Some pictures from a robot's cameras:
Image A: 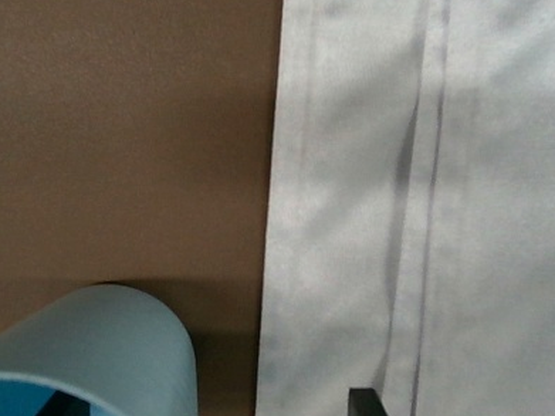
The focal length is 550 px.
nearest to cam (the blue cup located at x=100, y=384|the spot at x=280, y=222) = blue cup located at x=100, y=384
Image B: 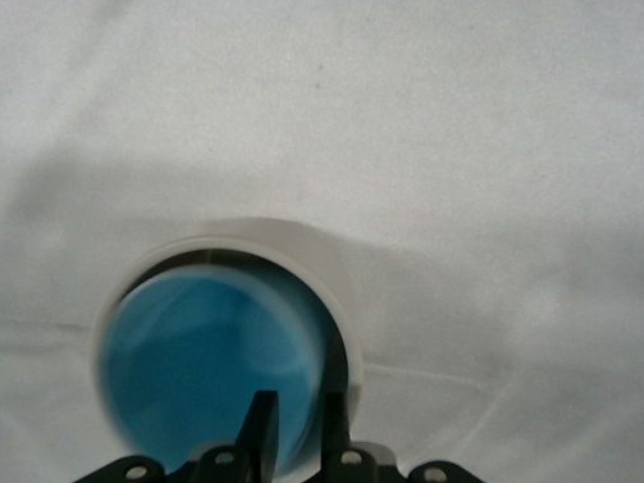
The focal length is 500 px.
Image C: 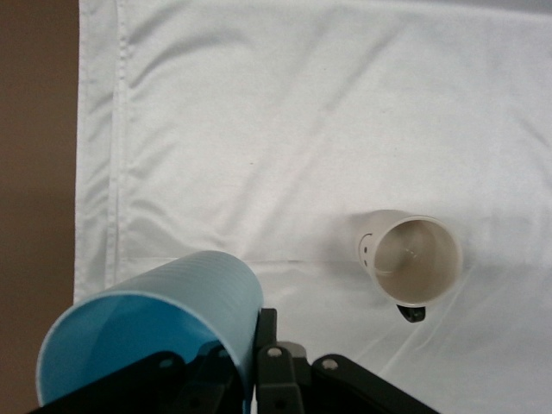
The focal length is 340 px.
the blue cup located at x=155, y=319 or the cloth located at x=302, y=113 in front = blue cup
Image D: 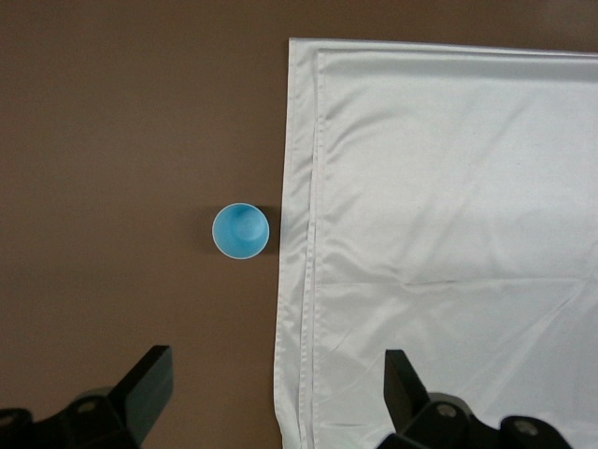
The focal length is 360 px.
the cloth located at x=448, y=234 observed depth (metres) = 0.575
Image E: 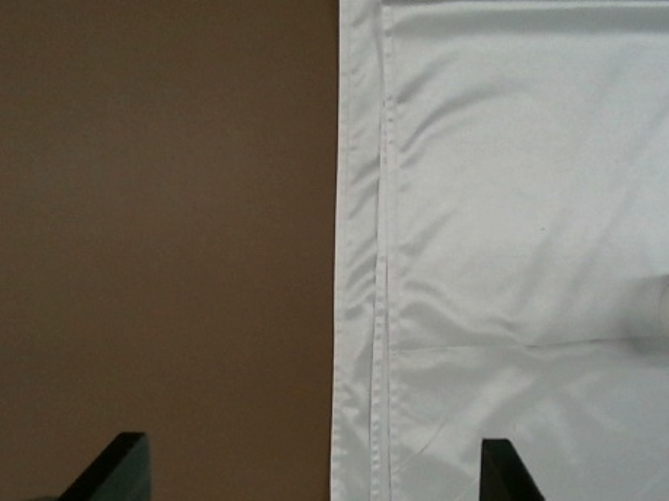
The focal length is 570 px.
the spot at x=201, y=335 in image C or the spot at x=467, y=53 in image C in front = spot at x=201, y=335 in image C
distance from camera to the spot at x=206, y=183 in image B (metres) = 0.244
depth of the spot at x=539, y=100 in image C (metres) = 0.399
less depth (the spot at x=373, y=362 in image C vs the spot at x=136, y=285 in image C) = spot at x=136, y=285 in image C
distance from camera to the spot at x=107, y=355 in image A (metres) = 0.124
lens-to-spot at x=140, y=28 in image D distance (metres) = 0.531
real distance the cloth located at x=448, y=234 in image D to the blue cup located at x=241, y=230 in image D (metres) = 0.329
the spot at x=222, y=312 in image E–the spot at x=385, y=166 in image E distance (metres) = 0.229
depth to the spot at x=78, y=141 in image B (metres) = 0.246
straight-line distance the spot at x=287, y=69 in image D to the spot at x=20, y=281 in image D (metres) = 0.536
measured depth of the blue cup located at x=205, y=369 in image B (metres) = 0.175
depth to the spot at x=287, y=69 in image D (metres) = 0.542
